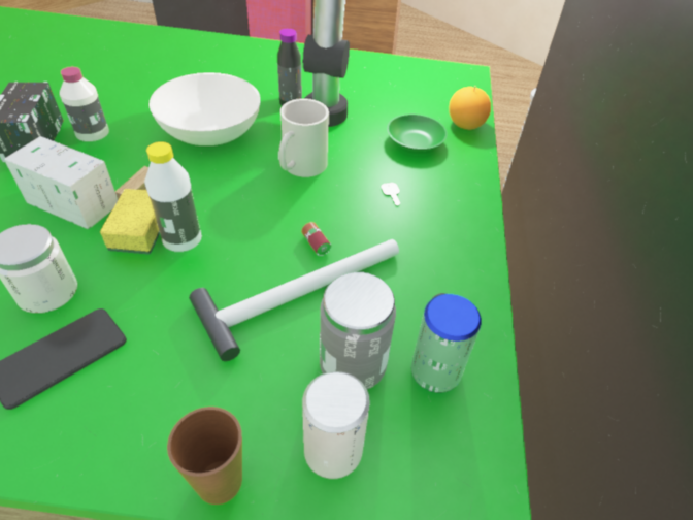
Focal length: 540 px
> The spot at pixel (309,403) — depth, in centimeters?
52.4 cm
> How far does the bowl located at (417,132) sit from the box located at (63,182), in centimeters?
61.8 cm
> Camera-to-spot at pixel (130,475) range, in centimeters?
59.3 cm
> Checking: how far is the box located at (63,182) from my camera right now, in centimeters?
78.2 cm
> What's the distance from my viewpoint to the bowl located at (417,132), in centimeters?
105.1 cm
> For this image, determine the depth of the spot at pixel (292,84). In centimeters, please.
105.5 cm
